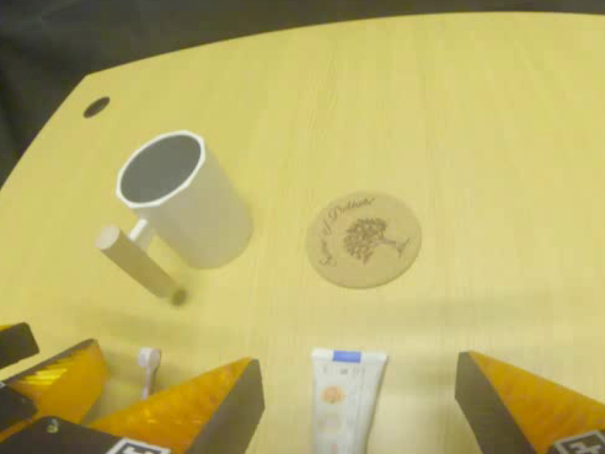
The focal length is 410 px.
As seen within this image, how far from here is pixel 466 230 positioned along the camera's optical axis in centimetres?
28.8

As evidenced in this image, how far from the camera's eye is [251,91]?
1.606 ft

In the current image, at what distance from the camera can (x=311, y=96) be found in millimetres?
448

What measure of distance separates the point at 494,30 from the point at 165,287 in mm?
531

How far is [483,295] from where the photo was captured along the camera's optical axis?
25.4 centimetres

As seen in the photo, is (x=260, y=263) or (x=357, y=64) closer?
(x=260, y=263)

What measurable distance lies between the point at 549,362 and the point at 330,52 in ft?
1.609

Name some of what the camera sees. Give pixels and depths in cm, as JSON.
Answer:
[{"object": "coaster", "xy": [364, 239], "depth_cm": 30.6}, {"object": "white toothpaste tube", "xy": [336, 443], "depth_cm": 21.1}, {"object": "cup", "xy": [185, 198], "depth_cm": 25.6}]

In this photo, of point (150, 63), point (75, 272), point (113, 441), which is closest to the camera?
point (113, 441)

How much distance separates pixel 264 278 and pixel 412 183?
15.0 cm

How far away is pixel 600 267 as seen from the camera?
0.767ft

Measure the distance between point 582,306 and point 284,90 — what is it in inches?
16.29

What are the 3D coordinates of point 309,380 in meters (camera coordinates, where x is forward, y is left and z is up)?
(0.256, -0.003, -0.118)

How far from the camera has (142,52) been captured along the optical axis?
690 mm

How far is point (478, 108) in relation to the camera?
1.194ft

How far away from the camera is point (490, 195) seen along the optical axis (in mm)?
301

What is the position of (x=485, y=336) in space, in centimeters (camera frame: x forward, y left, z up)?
(23.8, -11.8, -8.3)

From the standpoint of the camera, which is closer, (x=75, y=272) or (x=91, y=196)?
(x=75, y=272)
